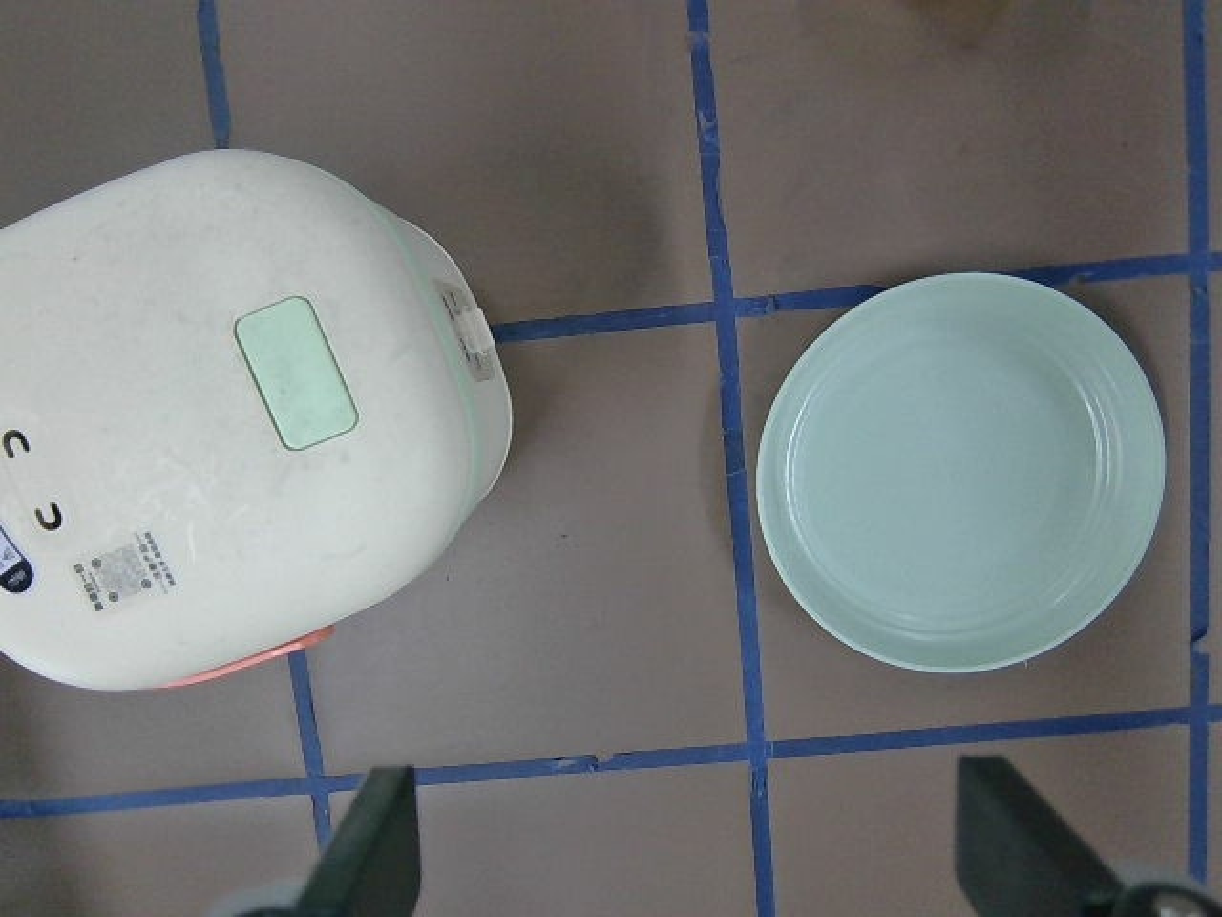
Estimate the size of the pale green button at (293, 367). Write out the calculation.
True span ≈ 4.4 cm
Edge pixels: (267, 306), (324, 438)
Apparent span = sqrt((324 - 267)^2 + (438 - 306)^2) = 144 px
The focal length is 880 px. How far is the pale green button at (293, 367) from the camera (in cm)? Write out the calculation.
Distance from the camera = focal length * true span / apparent span = 880 * 4.4 / 144 = 26.9 cm
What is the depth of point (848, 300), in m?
0.452
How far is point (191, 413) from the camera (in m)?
0.278
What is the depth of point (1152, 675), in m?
0.474
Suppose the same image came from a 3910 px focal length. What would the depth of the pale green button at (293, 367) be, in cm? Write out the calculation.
Distance from the camera = focal length * true span / apparent span = 3910 * 4.4 / 144 = 119.5 cm
